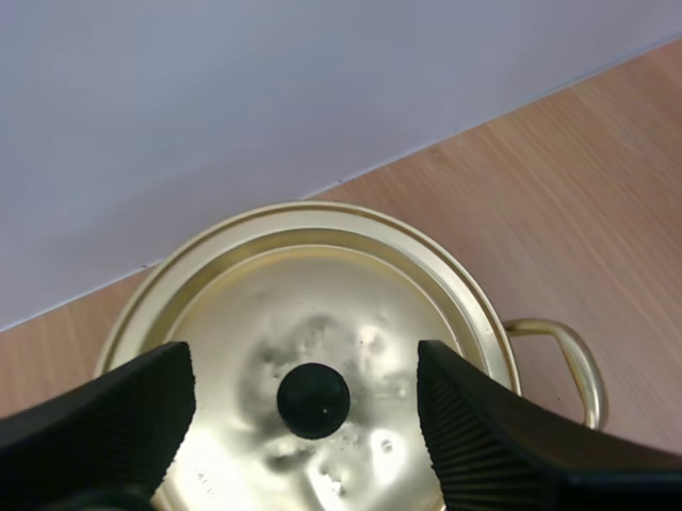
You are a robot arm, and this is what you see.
The distance from the camera to point (520, 179) is 295 mm.
The camera is separated from point (394, 196) by 287 mm.
Point (187, 411) appears at a camera distance of 118 mm.
Point (199, 225) and point (126, 346) differ in depth, and the closer of them is point (126, 346).
The range from the camera to point (468, 213) is 283 mm.
